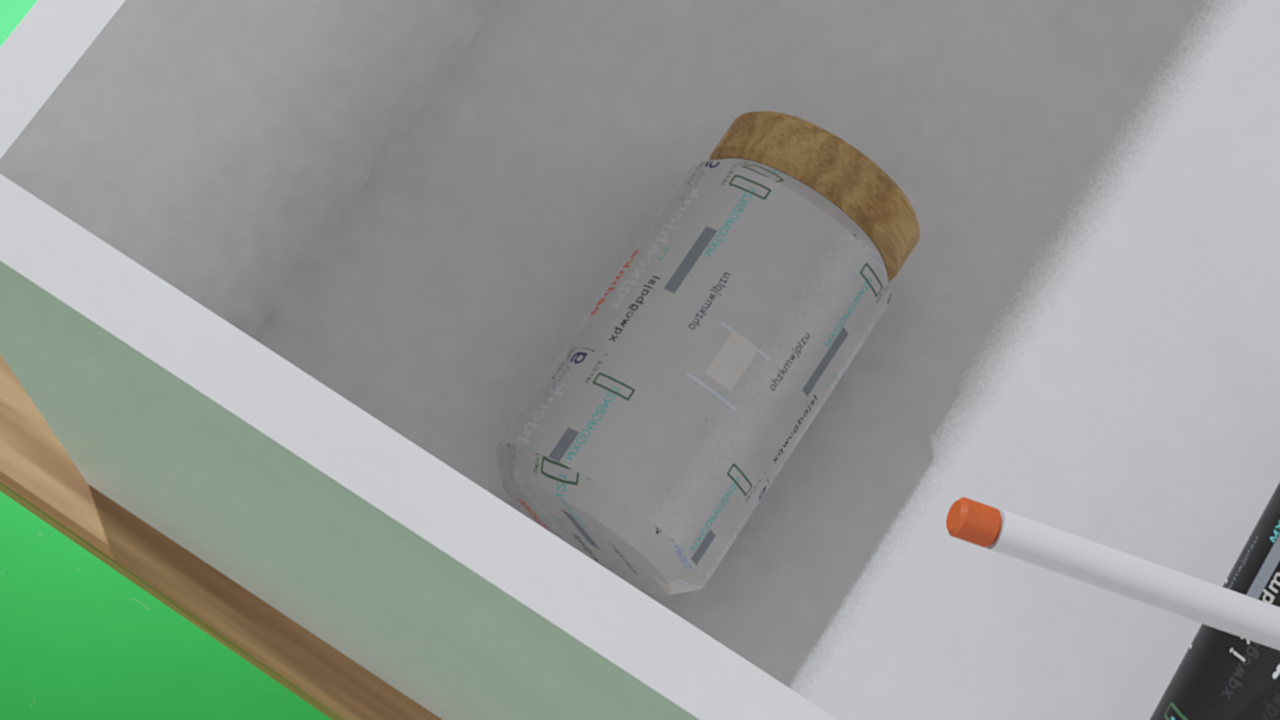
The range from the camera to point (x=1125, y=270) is 67.1 cm.
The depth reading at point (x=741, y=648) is 63.7 cm.
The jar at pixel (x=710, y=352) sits 59.5 cm from the camera.
